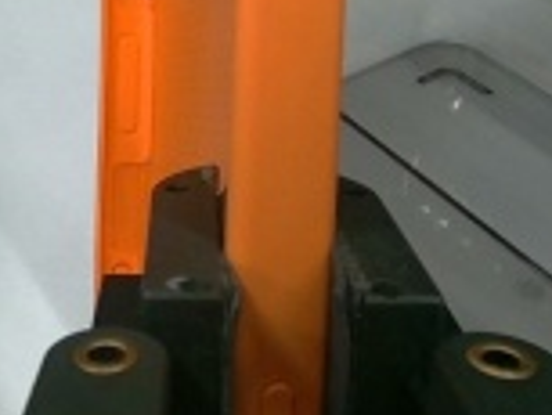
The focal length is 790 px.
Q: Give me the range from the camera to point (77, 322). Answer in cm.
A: 22.7 centimetres
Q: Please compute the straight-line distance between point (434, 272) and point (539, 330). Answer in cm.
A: 3.3 centimetres
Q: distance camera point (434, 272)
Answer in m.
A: 0.250 metres
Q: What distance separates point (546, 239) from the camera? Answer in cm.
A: 26.4 centimetres
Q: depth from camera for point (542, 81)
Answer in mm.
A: 323 millimetres
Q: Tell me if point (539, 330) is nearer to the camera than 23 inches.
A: yes
